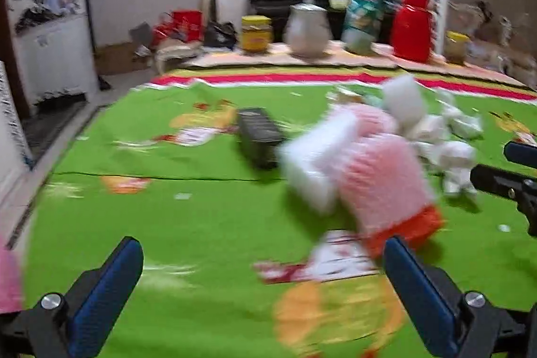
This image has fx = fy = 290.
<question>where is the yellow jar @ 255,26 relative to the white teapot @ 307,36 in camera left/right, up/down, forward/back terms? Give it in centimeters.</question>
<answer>Left 14.1 cm, up 4.8 cm, forward 3.9 cm.</answer>
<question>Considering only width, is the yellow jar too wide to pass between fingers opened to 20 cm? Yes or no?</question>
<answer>No.</answer>
